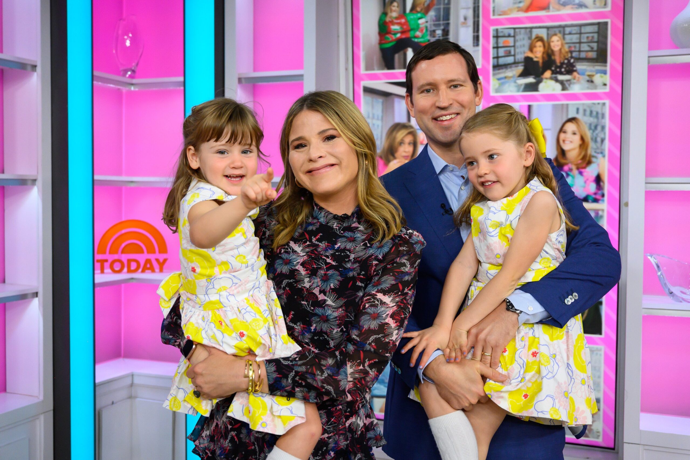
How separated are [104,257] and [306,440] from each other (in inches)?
91.5

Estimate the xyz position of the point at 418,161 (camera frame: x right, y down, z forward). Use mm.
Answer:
(266, -247, 2014)

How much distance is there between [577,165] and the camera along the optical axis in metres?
3.16

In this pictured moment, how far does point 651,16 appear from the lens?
118 inches

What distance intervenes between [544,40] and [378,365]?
8.15 feet

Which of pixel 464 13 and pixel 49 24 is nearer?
pixel 49 24

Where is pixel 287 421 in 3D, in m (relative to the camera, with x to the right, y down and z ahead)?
(-0.15, 0.49, 1.43)

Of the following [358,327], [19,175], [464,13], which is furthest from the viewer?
[464,13]

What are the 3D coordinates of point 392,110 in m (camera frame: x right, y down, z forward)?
(0.30, -0.76, 3.54)

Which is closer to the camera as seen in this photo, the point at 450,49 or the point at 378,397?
the point at 450,49

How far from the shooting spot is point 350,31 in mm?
3574

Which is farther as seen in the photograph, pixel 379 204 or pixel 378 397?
pixel 378 397

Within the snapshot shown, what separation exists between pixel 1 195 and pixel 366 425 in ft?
8.07

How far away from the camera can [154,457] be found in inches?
132

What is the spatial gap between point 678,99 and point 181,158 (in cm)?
264

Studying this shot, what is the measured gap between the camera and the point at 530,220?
1.62 m

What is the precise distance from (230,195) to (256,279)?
0.26 m

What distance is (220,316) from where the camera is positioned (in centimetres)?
152

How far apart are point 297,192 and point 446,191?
577 millimetres

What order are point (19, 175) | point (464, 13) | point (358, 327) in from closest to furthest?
point (358, 327) → point (19, 175) → point (464, 13)

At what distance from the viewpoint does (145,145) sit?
3.63 m

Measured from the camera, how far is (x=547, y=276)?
1.65 meters

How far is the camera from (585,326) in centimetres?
316
